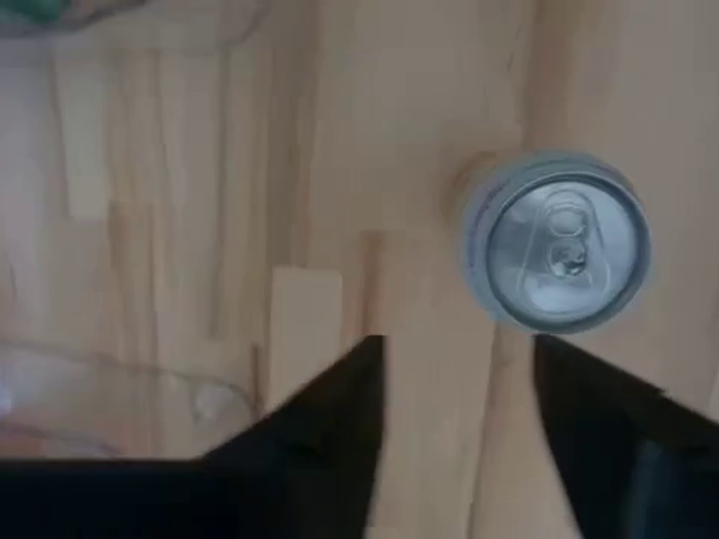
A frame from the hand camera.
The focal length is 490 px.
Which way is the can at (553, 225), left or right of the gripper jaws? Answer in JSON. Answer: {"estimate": "right"}
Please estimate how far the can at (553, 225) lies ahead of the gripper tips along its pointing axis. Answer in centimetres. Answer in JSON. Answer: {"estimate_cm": 5.2}
